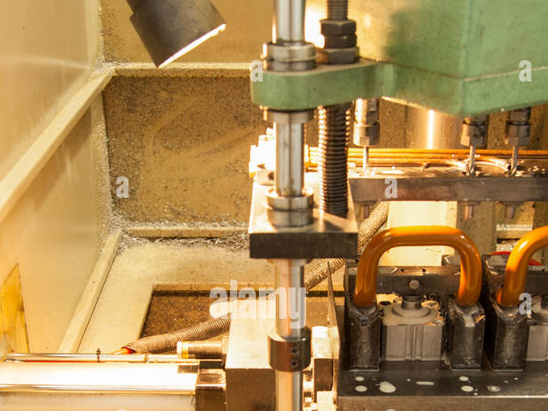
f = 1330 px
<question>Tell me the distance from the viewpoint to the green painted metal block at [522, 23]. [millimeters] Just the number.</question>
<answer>1022</answer>
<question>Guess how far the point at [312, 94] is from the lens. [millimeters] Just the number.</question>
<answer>1030</answer>
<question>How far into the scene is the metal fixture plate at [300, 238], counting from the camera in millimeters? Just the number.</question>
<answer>1052</answer>
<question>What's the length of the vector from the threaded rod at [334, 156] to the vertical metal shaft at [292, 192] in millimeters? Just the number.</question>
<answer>52</answer>
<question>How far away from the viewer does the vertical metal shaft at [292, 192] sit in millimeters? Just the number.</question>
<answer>1072</answer>
